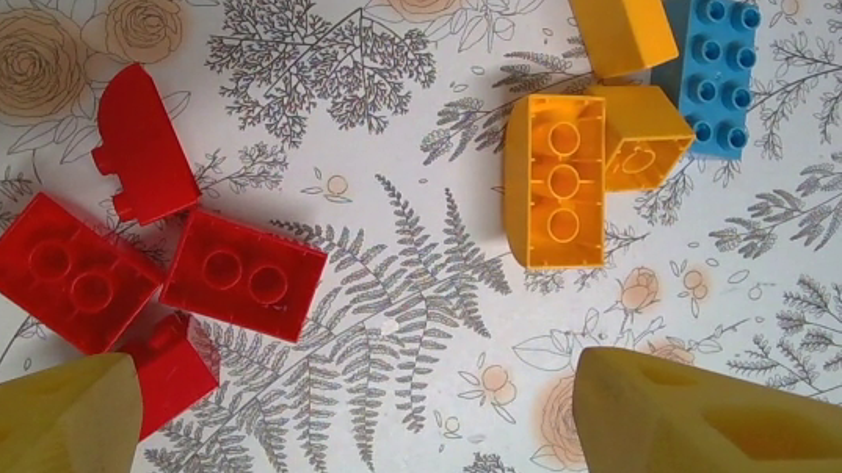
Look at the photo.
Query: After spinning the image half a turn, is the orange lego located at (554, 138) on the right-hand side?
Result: no
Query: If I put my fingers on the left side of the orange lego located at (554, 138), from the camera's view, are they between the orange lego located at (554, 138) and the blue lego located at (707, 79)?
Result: no
